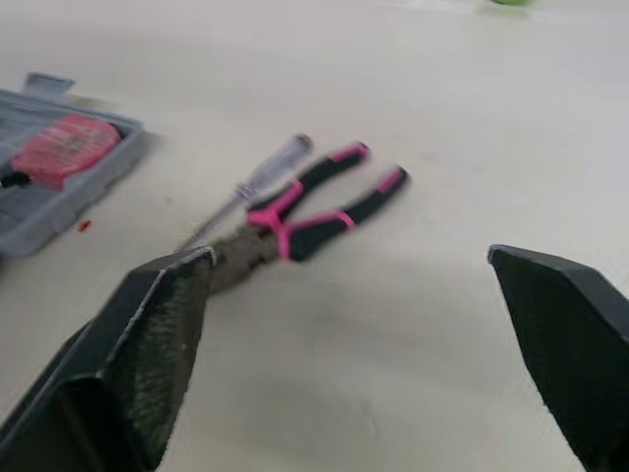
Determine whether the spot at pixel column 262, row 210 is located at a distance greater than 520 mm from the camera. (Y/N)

N

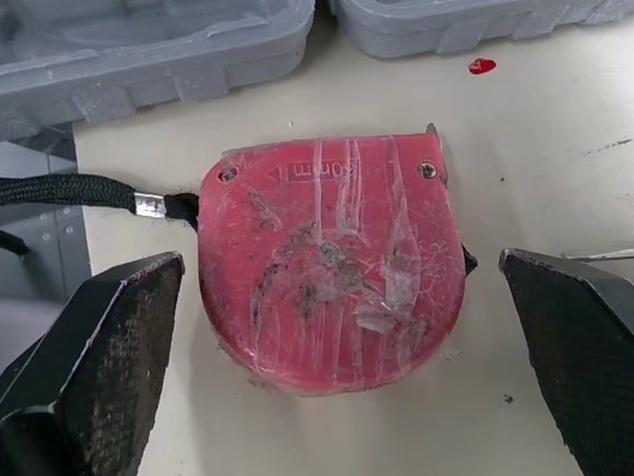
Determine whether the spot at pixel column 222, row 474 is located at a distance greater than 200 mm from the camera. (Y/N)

N

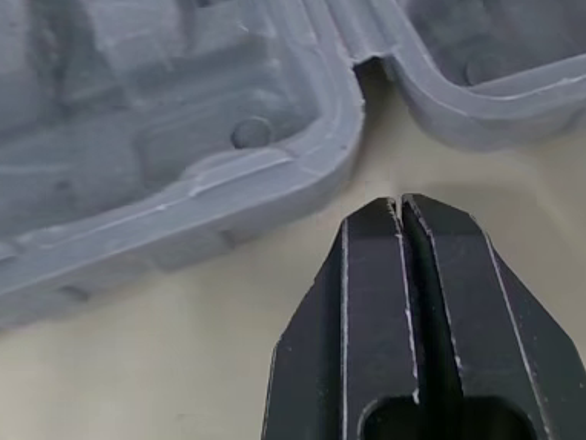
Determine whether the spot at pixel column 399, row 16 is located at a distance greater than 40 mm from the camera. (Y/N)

Y

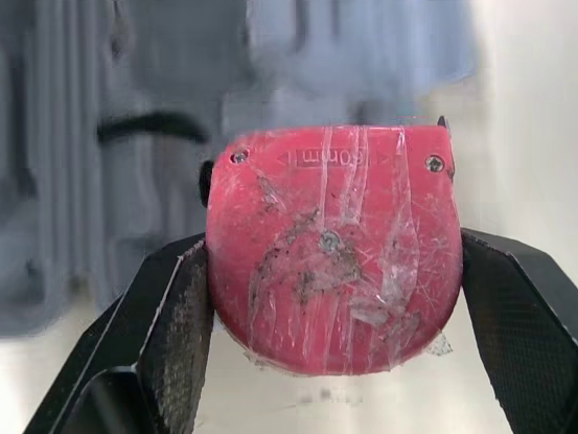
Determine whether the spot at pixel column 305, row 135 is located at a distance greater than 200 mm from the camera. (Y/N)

N

